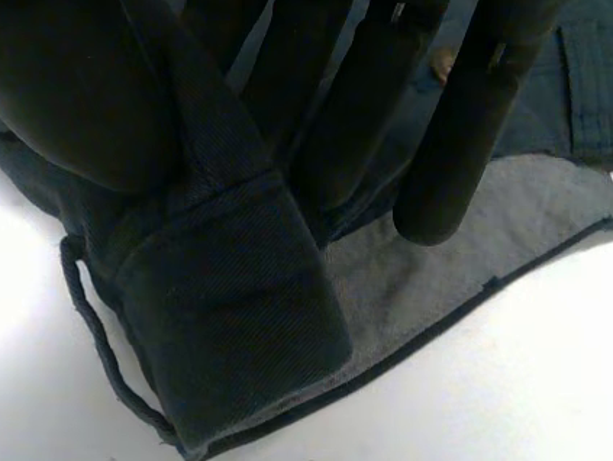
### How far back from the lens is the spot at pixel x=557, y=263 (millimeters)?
213 millimeters

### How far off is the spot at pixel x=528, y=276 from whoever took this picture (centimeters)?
20.6 centimeters

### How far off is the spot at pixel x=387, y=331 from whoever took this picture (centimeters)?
17.2 centimeters

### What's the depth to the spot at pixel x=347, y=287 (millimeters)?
174 millimeters

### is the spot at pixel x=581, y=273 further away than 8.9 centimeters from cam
yes

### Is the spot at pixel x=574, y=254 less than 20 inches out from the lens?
yes

